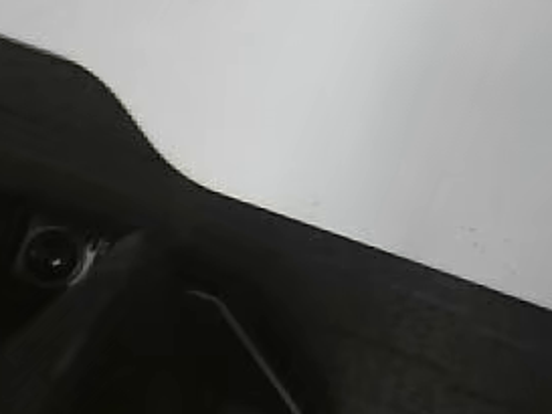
Q1. What depth would a depth sensor at the camera report for the surface at x=466, y=122?
1. 31.7 cm 2. 49.0 cm 3. 75.6 cm 4. 116.8 cm
A1. 1

Q2. Checking: how far is the surface at x=354, y=198 from my camera right now?
1. 20.0 cm 2. 31.9 cm
A2. 2

Q3. how far apart the surface at x=306, y=67 and the surface at x=354, y=198
1. 9.2 cm 2. 4.6 cm
A3. 2

Q4. How far is the surface at x=484, y=386 from where the picture was taken?
1. 26.6 cm 2. 53.5 cm 3. 107.5 cm
A4. 3

